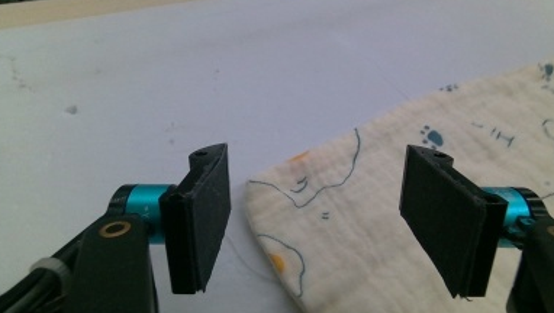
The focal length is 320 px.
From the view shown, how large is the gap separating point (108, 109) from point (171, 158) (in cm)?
5.1

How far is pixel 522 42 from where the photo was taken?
276 mm

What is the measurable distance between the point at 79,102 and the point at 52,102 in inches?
0.51

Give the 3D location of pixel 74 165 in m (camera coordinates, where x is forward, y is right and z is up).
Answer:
(0.151, -0.096, -0.004)

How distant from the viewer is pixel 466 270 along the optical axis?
0.071 metres

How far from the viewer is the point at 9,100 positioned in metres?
0.172

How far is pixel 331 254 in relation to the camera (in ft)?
0.453

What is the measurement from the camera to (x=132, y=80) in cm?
19.1

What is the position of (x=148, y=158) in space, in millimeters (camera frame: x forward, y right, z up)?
(158, -64, -1)

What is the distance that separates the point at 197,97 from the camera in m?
0.188

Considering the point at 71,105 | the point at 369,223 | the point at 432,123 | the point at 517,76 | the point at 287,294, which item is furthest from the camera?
the point at 517,76

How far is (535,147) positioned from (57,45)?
0.312 meters

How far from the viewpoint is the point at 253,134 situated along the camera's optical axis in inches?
6.90

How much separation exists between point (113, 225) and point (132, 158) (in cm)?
9.8

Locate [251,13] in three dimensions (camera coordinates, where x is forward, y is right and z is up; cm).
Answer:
(25.3, -2.0, 11.5)

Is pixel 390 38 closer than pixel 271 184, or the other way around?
pixel 271 184

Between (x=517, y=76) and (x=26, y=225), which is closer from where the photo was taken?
(x=26, y=225)

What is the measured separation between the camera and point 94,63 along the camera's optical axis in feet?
0.647

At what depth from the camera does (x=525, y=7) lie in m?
0.325

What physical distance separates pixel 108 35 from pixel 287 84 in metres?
0.128

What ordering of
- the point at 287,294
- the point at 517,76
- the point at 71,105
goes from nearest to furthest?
the point at 287,294 < the point at 71,105 < the point at 517,76

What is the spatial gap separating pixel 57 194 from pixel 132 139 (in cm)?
4.1
